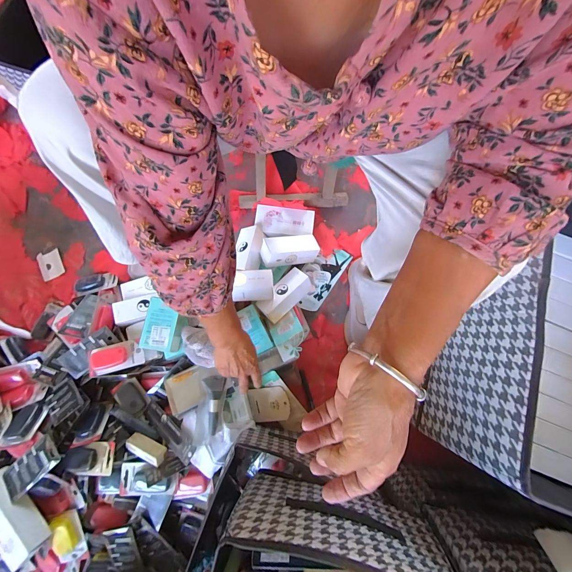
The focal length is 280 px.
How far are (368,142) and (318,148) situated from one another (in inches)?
1.92

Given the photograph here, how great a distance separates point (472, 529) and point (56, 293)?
0.947 metres

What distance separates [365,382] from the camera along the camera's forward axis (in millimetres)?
200

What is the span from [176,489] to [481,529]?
0.521 meters

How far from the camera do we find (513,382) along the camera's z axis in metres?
0.347

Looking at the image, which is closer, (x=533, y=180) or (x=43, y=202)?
(x=533, y=180)

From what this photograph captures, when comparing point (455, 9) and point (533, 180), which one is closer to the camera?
point (455, 9)

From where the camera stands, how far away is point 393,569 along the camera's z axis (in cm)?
29.4

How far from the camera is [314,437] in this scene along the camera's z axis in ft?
0.824

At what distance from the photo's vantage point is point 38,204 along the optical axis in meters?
0.738

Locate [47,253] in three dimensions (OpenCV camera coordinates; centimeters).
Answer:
(-60.8, -8.3, 70.8)

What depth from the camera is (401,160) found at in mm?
321

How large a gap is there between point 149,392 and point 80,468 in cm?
16.7

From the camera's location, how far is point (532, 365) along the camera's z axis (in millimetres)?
334

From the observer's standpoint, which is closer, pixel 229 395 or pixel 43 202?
pixel 229 395

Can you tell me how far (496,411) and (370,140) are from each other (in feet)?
1.194

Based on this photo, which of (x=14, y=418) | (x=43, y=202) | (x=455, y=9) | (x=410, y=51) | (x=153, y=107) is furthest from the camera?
(x=43, y=202)

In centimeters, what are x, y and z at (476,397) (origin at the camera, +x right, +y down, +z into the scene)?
(26.4, 15.5, 38.6)

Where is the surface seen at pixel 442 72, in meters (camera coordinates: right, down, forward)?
(0.100, -0.137, 0.179)

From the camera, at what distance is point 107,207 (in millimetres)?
409

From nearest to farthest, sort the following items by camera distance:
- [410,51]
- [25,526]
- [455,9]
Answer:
[455,9]
[410,51]
[25,526]

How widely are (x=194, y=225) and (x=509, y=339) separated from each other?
42.6 centimetres

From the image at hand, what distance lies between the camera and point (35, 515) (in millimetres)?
486
